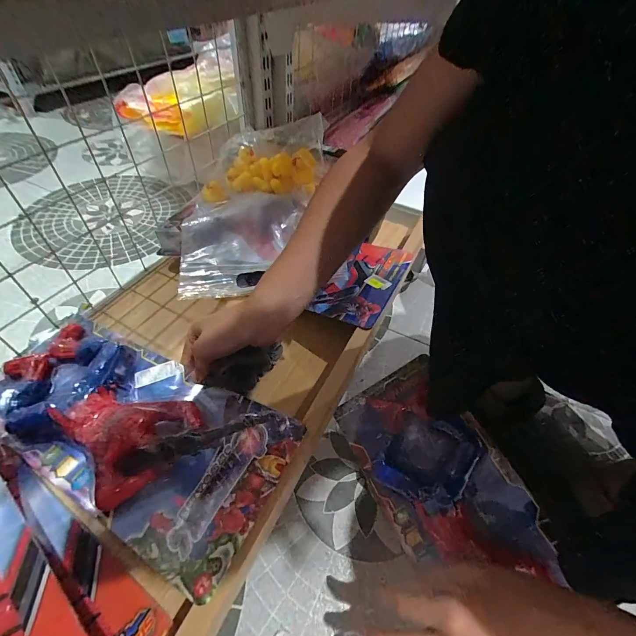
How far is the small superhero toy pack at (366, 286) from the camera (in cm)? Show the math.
Opposite edges: (307, 309), (412, 255)
Actual size ≈ 16.8 cm
Size in the image = √((412 - 307)² + (309 - 255)²) = 118 px
Focal length ≈ 330 px
Depth = focal length × actual size / size in the image = 330 × 16.8 / 118 = 47.0 cm
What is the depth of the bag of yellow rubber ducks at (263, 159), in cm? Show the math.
Opposite edges: (201, 189), (319, 178)
Actual size ≈ 17.3 cm
Size in the image = √((319 - 201)² + (189 - 178)²) = 119 px
Depth = focal length × actual size / size in the image = 330 × 17.3 / 119 = 48.0 cm
